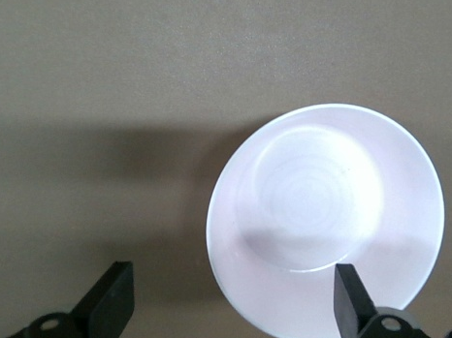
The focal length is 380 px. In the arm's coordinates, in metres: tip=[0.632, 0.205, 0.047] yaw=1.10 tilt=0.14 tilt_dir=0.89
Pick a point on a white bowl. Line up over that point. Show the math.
White bowl: pixel (331, 185)
Where the gripper would land: (229, 243)
Offset right in the picture ≈ 0.062 m
Offset up in the picture ≈ 0.023 m
Picture right, in the arm's axes = (cos(yaw), sin(yaw)) = (cos(1.10), sin(1.10)) = (0.454, 0.891)
Picture up, in the arm's axes = (-sin(yaw), cos(yaw)) = (-0.891, 0.454)
Move = offset right × picture right + offset up × picture up = 0.062 × (0.454, 0.891) + 0.023 × (-0.891, 0.454) = (0.008, 0.066) m
Target = tip + move = (0.632, 0.205) + (0.008, 0.066) = (0.640, 0.271) m
Distance to move = √(0.008² + 0.066²) = 0.066 m
Lined up before moving (within 0.02 m)? 0.066 ≥ 0.02, so no
